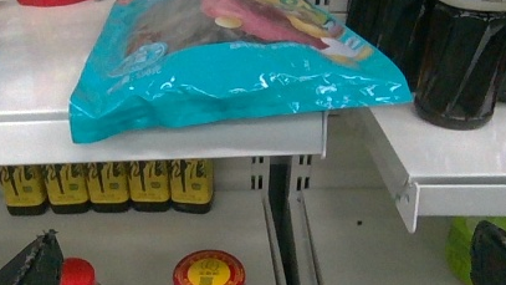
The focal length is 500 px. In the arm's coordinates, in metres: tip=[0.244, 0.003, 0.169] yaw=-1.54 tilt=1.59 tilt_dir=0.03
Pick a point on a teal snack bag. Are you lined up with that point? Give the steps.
Teal snack bag: at (231, 44)
Going straight down, the gripper lands: below the image
Error right in the image ≈ 0.003 m
Error up in the image ≈ 0.232 m
Image right, in the arm's axes = (cos(yaw), sin(yaw)) = (cos(-1.54), sin(-1.54)) = (0.031, -1.000)
Image up, in the arm's axes = (-sin(yaw), cos(yaw)) = (1.000, 0.031)
Move = error right × image right + error up × image up = 0.003 × (0.031, -1.000) + 0.232 × (1.000, 0.031) = (0.232, 0.004) m
Goal = tip + move = (0.244, 0.003) + (0.232, 0.004) = (0.476, 0.007) m
Length of the move = √(0.232² + 0.004²) = 0.232 m
Lined up (within 0.02 m)? 0.232 ≥ 0.02, so no
